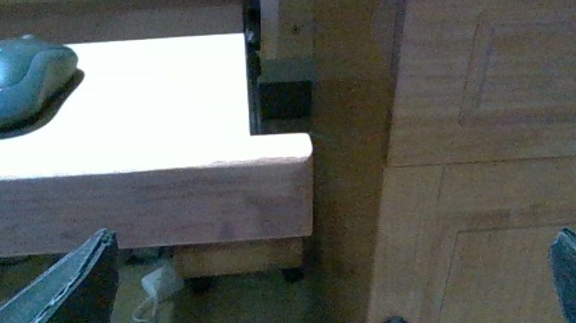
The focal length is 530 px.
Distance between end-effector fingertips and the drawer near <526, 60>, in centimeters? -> 41.2 centimeters
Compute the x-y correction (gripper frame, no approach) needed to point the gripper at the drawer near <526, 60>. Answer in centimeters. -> right: 19.6 centimeters; down: 10.4 centimeters
